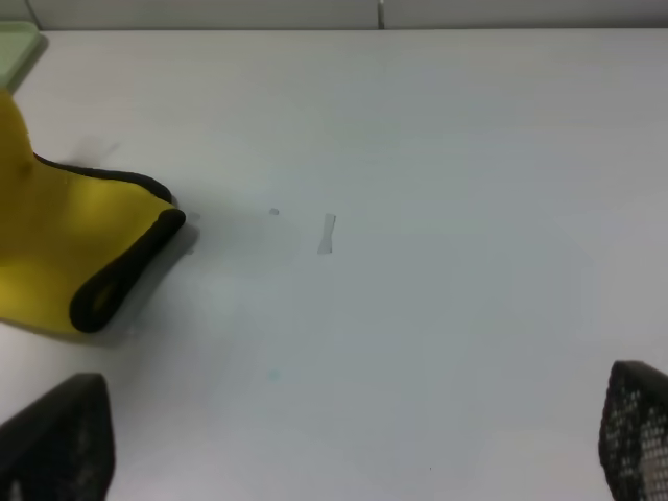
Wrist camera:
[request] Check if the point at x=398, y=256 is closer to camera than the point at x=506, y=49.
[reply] yes
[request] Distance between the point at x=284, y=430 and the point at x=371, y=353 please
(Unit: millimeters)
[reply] ~68 mm
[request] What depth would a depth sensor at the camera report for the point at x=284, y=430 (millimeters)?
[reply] ~353 mm
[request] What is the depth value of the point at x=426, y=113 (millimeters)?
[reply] ~517 mm
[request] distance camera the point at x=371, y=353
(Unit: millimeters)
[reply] ~378 mm
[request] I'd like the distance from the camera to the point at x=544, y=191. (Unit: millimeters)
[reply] ~448 mm
